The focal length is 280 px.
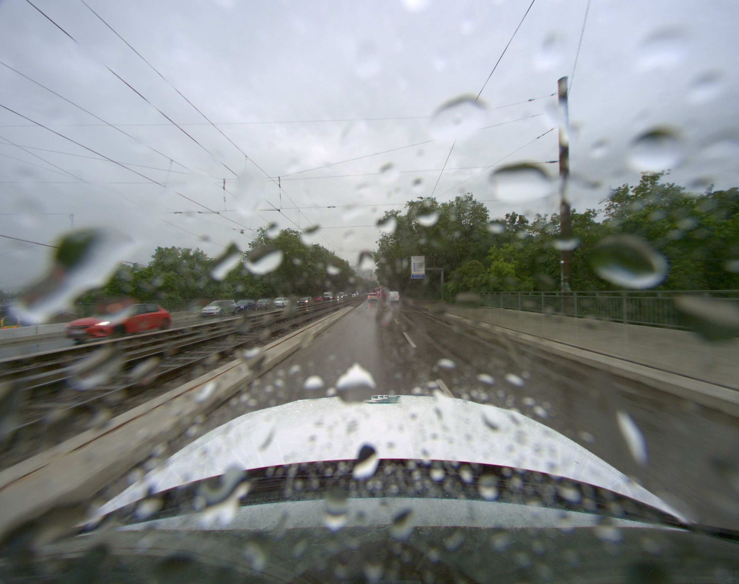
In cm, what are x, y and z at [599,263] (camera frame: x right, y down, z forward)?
(1629, -191, 2003)

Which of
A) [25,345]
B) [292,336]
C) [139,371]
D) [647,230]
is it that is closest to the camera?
[139,371]

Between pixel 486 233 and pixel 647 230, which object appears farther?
pixel 486 233

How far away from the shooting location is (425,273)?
3845 centimetres

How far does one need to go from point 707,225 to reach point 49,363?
33.6m

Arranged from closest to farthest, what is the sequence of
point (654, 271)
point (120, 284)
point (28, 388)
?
point (28, 388), point (654, 271), point (120, 284)

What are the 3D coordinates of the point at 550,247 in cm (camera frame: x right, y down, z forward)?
(1460, -349, 2302)

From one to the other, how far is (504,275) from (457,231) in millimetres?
15310

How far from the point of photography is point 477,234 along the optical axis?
3238cm

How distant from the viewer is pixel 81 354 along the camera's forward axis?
7492 mm

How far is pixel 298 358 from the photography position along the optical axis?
6585mm

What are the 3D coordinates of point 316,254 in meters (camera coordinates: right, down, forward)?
(-15.96, -9.61, 75.86)

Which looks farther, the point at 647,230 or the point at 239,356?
the point at 647,230

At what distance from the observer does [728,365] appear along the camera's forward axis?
4.52 metres

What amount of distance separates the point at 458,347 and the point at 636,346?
12.8ft

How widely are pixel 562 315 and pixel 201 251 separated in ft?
286

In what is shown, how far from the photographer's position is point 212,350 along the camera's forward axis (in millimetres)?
7685

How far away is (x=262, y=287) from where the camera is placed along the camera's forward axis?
52.7 metres

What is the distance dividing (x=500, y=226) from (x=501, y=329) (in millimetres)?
26150

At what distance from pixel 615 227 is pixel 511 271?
7.66 metres

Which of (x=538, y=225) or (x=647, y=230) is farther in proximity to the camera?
(x=538, y=225)

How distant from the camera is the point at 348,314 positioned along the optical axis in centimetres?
1955

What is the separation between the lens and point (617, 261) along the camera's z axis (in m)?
19.3
